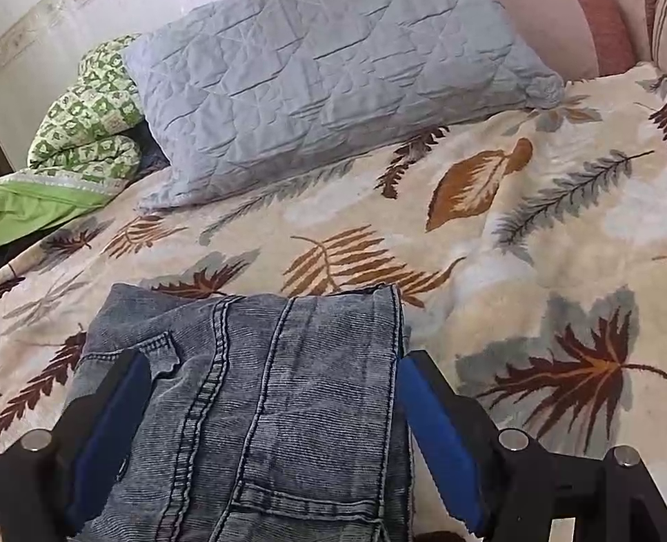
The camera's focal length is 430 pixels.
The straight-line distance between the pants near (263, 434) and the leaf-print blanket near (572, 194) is 13.7 inches.
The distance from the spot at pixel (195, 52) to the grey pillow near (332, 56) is 9.3 inches.
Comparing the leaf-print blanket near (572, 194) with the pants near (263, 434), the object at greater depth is the leaf-print blanket.
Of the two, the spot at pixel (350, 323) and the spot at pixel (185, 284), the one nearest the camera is the spot at pixel (350, 323).
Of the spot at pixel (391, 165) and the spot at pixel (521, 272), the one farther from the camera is the spot at pixel (391, 165).
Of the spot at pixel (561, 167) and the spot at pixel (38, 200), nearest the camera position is the spot at pixel (561, 167).
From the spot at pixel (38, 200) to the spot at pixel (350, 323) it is 27.5 inches.
